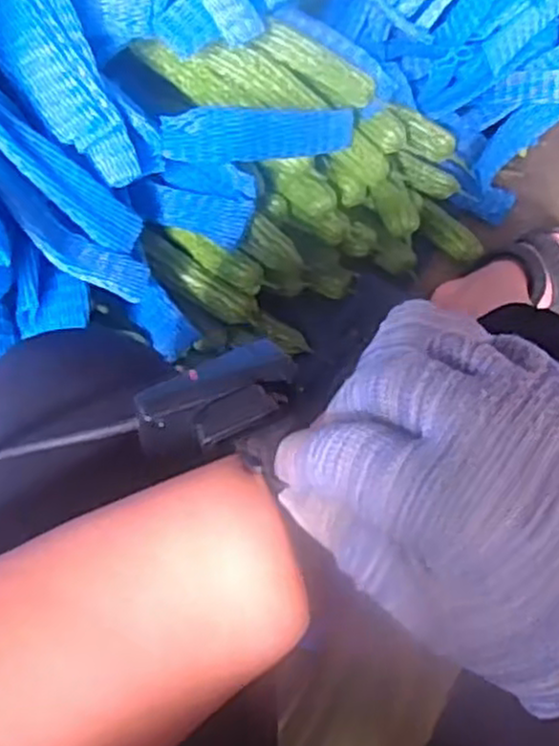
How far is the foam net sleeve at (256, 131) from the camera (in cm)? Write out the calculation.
Opposite edges: (160, 133), (352, 133)
True span ≈ 21.5 cm
Apparent span = 352 − 160 = 192 px
Focal length ≈ 750 px
Distance from the camera = focal length × true span ÷ apparent span = 750 × 21.5 ÷ 192 = 84.0 cm
